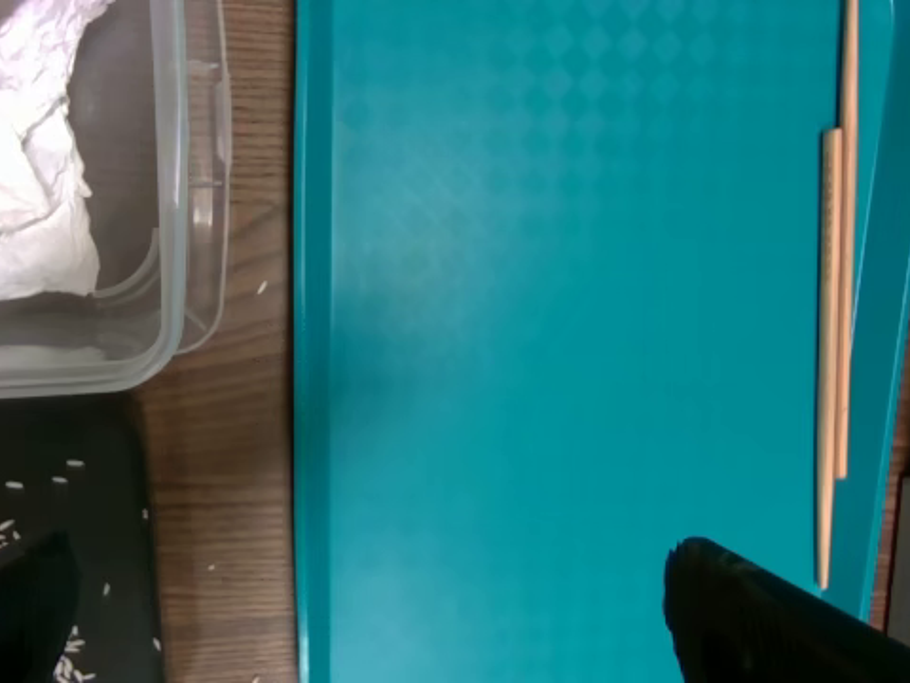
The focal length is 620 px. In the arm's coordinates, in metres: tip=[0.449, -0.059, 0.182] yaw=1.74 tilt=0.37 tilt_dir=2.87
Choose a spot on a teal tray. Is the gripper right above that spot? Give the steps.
Teal tray: at (556, 173)
Spot straight below the gripper: (305, 369)
Offset right in the picture ≈ 0.114 m
Offset up in the picture ≈ 0.089 m
Picture right, in the arm's axes = (cos(yaw), sin(yaw)) = (cos(1.74), sin(1.74)) = (-0.168, 0.986)
Picture up, in the arm's axes = (-sin(yaw), cos(yaw)) = (-0.986, -0.168)
Move = offset right * picture right + offset up * picture up = 0.114 * (-0.168, 0.986) + 0.089 * (-0.986, -0.168) = (-0.107, 0.097) m
Goal = tip + move = (0.449, -0.059) + (-0.107, 0.097) = (0.342, 0.038) m
Distance to move = sqrt((-0.107)^2 + 0.097^2) = 0.144 m
Lined up (within 0.02 m)? 0.144 >= 0.02, so no
